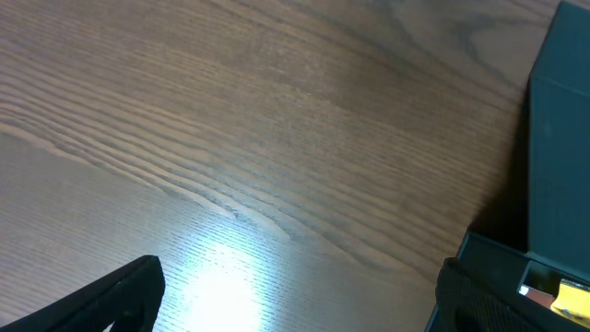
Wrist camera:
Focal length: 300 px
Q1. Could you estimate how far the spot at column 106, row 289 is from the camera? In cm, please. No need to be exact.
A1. Roughly 7 cm.

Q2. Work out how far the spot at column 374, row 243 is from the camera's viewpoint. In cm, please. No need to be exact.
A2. Roughly 30 cm.

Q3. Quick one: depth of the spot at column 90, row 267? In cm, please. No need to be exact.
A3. Roughly 31 cm.

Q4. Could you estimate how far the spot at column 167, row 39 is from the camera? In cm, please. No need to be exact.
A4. Roughly 31 cm.

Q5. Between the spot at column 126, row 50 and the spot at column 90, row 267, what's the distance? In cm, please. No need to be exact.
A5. Roughly 23 cm.

